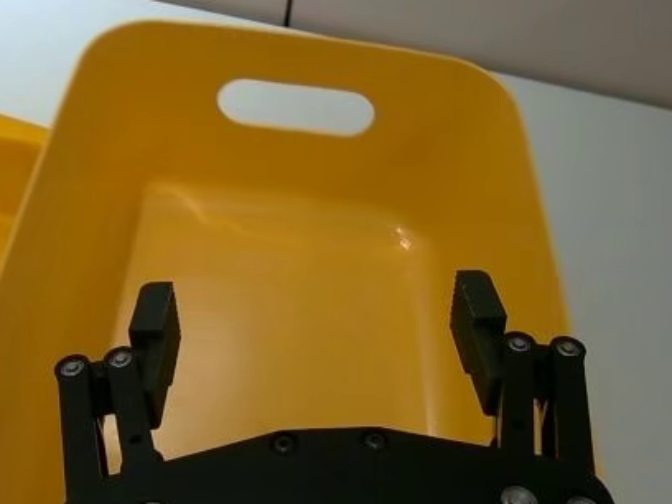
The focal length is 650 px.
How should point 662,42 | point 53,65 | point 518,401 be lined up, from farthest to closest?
1. point 662,42
2. point 53,65
3. point 518,401

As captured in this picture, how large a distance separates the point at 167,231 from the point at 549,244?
20.5cm

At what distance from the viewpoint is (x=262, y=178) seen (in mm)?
372

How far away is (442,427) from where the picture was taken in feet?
1.080

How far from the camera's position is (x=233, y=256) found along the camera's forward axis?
35.9 centimetres

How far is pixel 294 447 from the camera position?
120 mm

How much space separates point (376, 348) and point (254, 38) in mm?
170

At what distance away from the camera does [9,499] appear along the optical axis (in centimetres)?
22.1

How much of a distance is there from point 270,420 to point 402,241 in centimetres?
13.3

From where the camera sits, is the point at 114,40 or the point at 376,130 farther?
the point at 376,130

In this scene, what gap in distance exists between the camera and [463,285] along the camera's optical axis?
17.8 centimetres

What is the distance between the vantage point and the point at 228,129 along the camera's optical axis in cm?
34.0

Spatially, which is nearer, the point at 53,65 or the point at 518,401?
the point at 518,401

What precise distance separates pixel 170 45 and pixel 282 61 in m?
0.053

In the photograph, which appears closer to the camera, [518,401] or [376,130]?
[518,401]

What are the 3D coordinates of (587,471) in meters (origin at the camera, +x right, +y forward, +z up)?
(0.045, 0.119, -0.039)

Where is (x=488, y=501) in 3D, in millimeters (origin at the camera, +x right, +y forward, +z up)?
(25, 111, -41)

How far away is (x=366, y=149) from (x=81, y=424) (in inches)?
9.64

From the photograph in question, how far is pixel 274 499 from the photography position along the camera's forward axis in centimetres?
11.0

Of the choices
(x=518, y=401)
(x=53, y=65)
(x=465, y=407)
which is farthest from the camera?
(x=53, y=65)

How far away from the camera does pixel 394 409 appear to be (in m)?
0.333

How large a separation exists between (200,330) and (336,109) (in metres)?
0.182

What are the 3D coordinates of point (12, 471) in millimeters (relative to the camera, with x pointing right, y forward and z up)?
(-113, 222, -77)
